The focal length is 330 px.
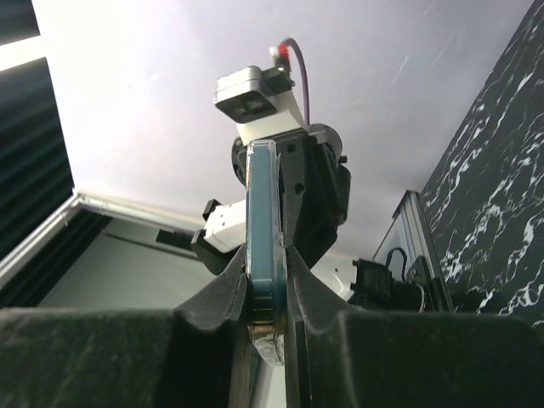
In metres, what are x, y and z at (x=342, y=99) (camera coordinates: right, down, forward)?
(0.152, -0.234, 0.724)

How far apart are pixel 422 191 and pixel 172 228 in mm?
701

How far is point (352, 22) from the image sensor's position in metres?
0.63

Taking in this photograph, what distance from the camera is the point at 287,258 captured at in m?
0.12

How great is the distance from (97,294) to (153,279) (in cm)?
50.7

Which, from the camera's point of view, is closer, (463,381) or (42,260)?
(463,381)

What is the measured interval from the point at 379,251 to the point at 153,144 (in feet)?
2.29

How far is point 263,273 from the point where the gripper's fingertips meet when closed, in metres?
0.05

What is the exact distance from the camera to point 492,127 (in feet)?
1.78

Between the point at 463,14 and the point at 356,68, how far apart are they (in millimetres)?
202

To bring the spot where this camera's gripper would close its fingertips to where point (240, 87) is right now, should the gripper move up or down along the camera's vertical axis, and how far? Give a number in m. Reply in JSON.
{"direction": "up", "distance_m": 0.112}

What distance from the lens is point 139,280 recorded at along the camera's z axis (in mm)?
3241

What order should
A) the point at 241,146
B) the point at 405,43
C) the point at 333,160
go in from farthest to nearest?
1. the point at 405,43
2. the point at 241,146
3. the point at 333,160

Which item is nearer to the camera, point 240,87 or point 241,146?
point 240,87

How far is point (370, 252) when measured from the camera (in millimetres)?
988

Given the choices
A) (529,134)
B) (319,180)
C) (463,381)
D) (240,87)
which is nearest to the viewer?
(463,381)

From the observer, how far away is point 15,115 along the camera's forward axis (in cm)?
239.9

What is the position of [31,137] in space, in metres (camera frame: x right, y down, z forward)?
(-1.876, -0.547, 2.569)

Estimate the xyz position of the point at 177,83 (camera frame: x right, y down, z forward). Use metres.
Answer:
(-0.222, -0.288, 0.772)

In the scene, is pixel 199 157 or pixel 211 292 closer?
pixel 211 292

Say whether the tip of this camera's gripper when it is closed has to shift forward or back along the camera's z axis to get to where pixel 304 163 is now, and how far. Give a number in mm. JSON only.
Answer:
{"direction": "forward", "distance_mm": 114}

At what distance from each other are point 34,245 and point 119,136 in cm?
36.3

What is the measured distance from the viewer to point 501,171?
1.612ft

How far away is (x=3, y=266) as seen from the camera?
2.621ft

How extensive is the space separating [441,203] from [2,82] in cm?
283.5

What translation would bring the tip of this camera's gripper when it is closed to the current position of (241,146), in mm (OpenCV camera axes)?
(-35, -91, 244)

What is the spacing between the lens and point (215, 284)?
9.7 centimetres
